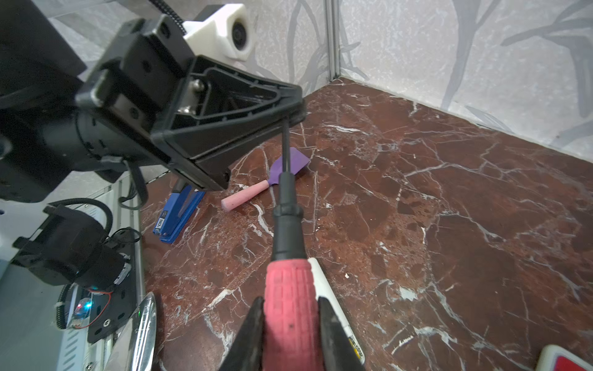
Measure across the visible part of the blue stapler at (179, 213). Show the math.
Real size ~ 5.2 cm
Opposite edges: (165, 205), (188, 219)
Size in pixels = sqrt((188 - 165)**2 + (219 - 205)**2) = 27 px
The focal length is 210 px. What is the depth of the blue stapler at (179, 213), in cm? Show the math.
Depth = focal length * real size / size in pixels = 210 * 5.2 / 27 = 40.4 cm
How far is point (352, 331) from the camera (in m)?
0.254
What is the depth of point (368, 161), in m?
0.438
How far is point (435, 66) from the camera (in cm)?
49.2
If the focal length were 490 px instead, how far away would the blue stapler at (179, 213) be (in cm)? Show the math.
Depth = focal length * real size / size in pixels = 490 * 5.2 / 27 = 94.4 cm
